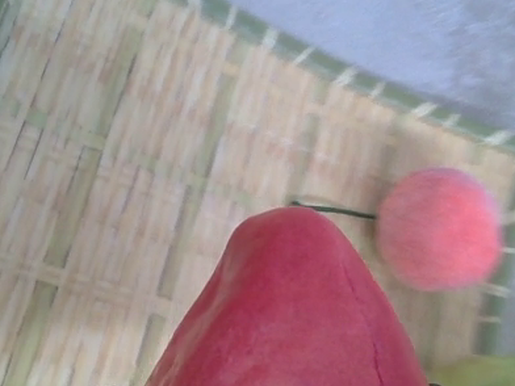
I'm curious how wide the red fruit seen at column 439, row 233 is. 39 millimeters
